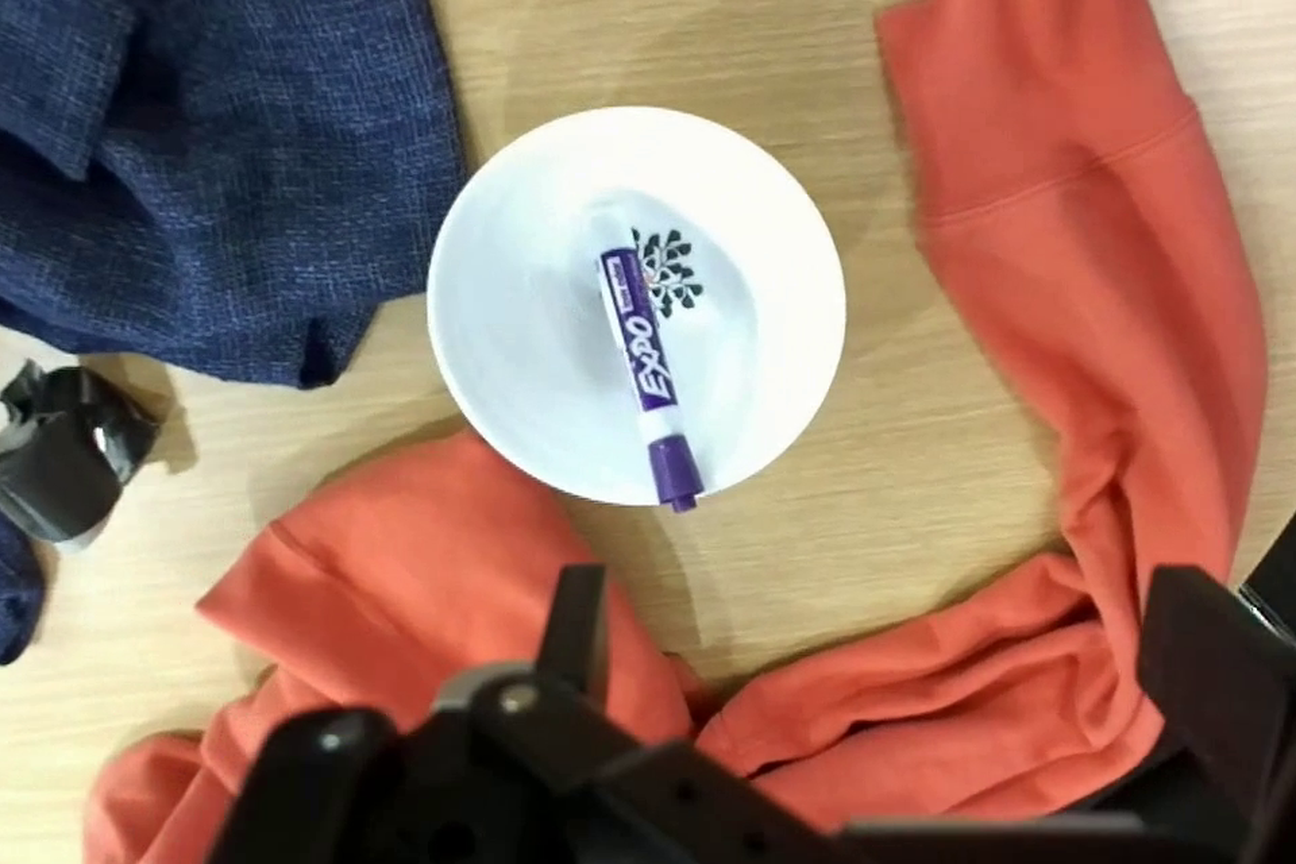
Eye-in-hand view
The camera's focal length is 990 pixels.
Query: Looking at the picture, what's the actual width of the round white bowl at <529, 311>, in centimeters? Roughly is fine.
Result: about 15 centimeters
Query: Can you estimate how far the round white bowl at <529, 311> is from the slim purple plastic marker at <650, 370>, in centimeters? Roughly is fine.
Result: about 6 centimeters
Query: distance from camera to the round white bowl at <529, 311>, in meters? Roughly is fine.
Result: about 0.40 meters
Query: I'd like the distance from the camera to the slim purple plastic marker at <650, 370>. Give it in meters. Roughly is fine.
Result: about 0.38 meters
